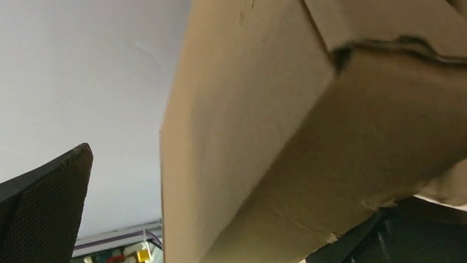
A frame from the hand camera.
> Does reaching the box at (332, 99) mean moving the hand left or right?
Looks like right.
